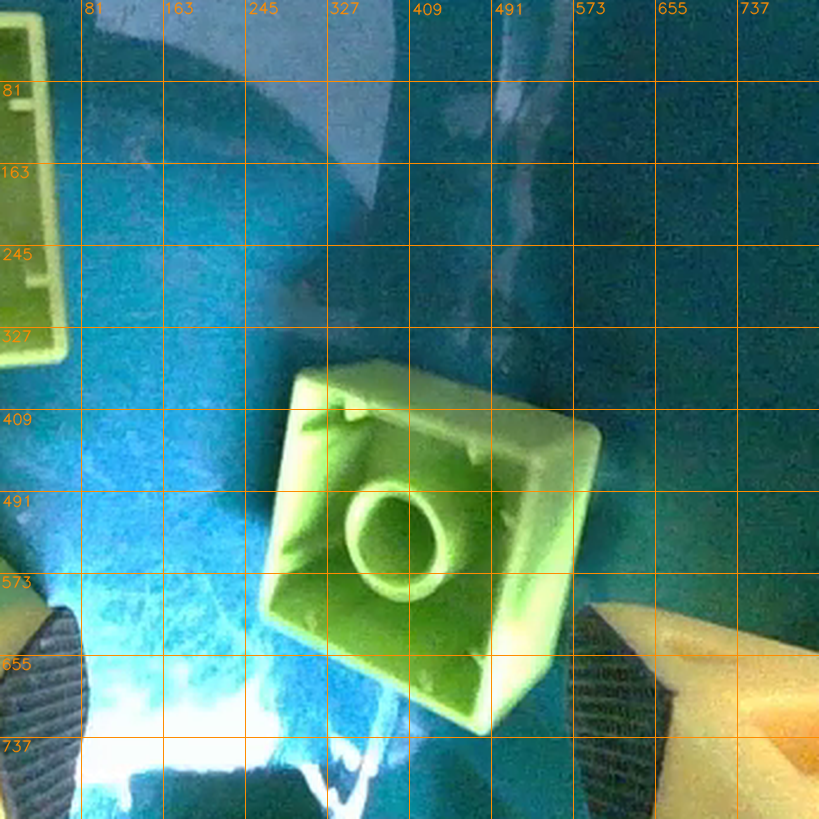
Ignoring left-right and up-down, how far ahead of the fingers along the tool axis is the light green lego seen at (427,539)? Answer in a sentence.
Projected onto the approach axis, the distance from the fingertips to the light green lego seen at (427,539) comes to 2.0 cm.

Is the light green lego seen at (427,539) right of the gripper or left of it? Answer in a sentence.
To reach the light green lego seen at (427,539), the hand has to go right.

